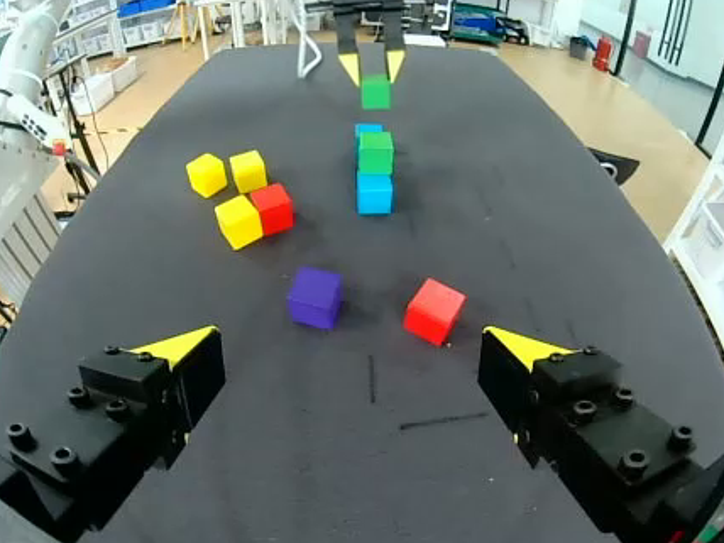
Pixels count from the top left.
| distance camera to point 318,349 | 24.1 cm |
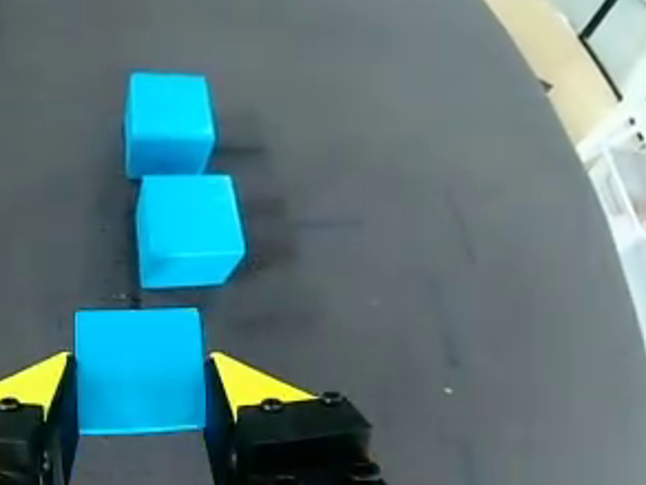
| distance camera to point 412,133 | 23.9 cm |
